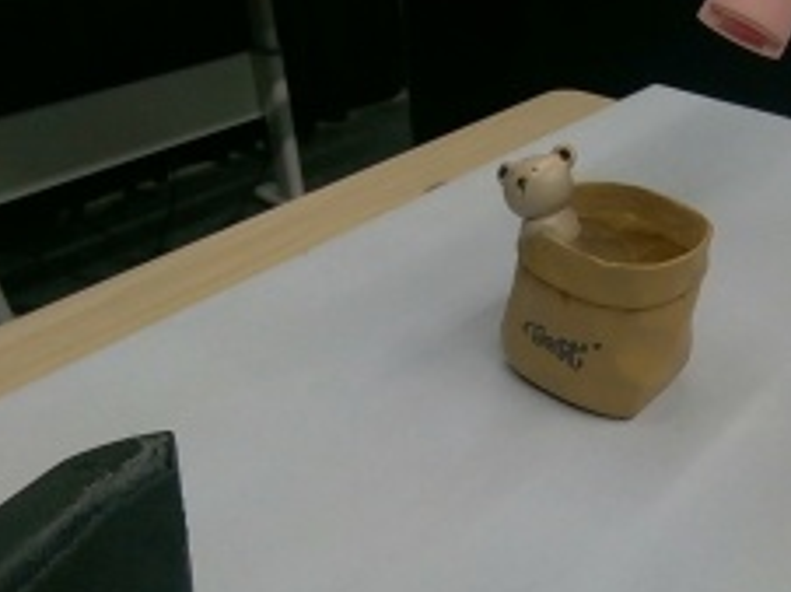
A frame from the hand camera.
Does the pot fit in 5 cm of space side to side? no
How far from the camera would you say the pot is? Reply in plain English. 29.8 cm or so.
